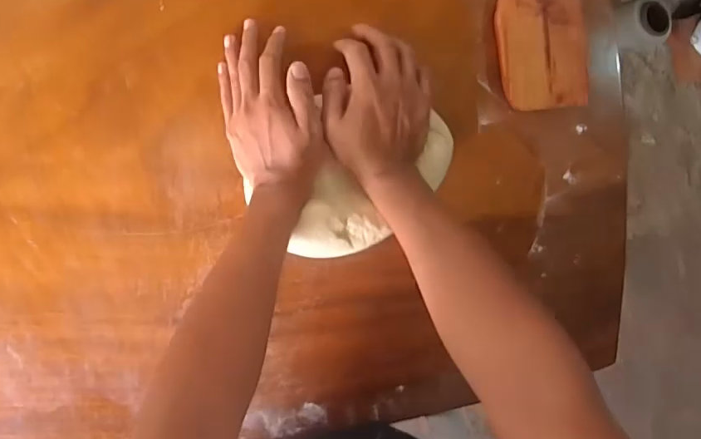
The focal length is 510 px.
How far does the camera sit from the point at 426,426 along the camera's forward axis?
2.059 ft

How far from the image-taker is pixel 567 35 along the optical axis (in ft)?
1.709

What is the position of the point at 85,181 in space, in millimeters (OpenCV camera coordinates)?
(-288, -43, 506)

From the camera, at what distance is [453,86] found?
540mm

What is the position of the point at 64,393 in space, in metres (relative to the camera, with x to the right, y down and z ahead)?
(-0.375, 0.232, 0.574)

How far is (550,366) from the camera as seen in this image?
32.9 cm

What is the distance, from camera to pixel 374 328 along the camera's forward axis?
1.960 feet

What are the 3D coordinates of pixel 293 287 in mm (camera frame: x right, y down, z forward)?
(-65, 78, 578)

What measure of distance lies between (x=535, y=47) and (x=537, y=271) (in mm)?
267

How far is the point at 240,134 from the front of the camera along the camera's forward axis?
473mm

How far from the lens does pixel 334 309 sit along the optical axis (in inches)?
23.07

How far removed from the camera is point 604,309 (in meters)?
0.628

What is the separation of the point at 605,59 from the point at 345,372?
0.502 metres

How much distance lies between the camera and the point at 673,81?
1.359 m

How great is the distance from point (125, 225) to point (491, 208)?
0.412 meters
